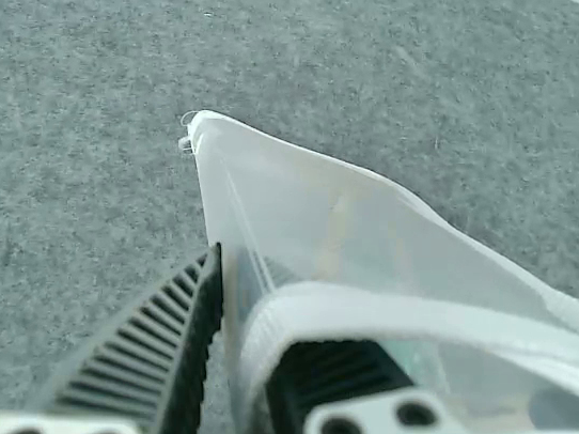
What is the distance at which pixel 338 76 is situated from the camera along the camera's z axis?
1.041ft

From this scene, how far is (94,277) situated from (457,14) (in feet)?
0.989

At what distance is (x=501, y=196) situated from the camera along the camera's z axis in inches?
12.16

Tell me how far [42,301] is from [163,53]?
0.537 ft

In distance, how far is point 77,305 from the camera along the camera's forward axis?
9.94 inches

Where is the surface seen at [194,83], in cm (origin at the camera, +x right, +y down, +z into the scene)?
(-5.9, -8.3, 29.8)

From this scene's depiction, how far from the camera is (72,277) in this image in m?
0.256

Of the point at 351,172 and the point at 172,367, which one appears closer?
the point at 172,367

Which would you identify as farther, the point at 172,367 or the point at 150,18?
the point at 150,18

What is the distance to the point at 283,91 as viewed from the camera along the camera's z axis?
308 mm

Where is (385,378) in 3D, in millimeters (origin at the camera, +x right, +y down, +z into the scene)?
(17, 29, 86)

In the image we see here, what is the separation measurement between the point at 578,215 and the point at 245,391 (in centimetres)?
29.0

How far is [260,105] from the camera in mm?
302

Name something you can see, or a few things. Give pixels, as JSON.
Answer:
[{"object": "clear plastic pouch", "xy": [362, 216]}]

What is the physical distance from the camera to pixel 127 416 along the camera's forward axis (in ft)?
0.259

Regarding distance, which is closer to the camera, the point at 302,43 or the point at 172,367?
the point at 172,367

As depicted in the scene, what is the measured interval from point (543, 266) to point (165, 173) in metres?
0.234

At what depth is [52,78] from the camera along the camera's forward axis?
0.284 m
